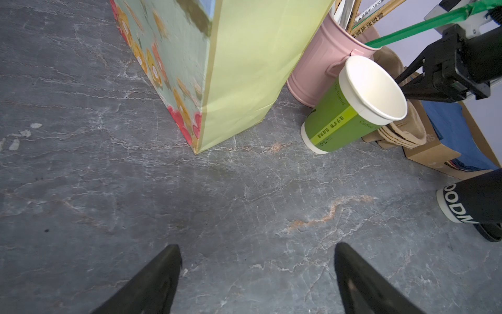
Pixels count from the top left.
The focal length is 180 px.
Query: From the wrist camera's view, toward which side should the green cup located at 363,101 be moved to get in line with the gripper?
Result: left
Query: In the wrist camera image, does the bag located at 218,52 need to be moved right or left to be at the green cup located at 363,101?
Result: right
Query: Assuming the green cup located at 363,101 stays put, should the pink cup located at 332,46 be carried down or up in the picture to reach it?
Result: down
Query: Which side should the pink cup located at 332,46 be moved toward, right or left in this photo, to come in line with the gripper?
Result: left
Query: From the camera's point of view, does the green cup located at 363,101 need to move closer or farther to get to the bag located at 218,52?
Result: closer
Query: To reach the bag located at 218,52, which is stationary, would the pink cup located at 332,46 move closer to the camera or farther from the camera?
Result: closer
